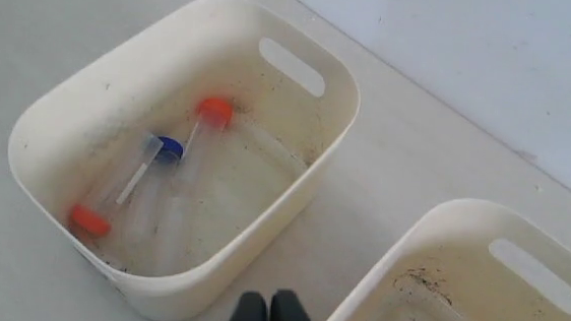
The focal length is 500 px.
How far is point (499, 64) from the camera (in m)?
0.51
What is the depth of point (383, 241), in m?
0.49
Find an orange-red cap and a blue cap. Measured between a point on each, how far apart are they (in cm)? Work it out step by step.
Orange-red cap: at (215, 109), depth ≈ 52.2 cm
Blue cap: at (168, 147), depth ≈ 48.1 cm
Gap across the image ≈ 6.0 cm
Depth gap = 52.2 − 48.1 = 4.1 cm
Total distance = √(gap across the image² + depth gap²) = √(6.0² + 4.1²) = 7.3 cm
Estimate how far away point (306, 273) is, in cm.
46.3
